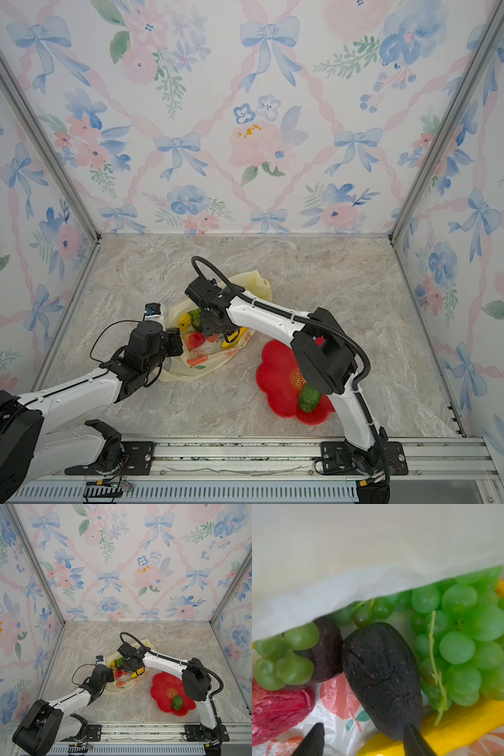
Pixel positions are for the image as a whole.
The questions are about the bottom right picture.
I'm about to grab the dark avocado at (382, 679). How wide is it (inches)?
1.8
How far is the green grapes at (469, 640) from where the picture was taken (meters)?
0.089
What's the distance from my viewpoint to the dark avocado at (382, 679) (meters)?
0.100
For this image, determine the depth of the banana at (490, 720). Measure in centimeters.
11.3
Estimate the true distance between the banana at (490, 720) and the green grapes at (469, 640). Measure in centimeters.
6.7
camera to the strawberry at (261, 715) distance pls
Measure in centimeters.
11.8
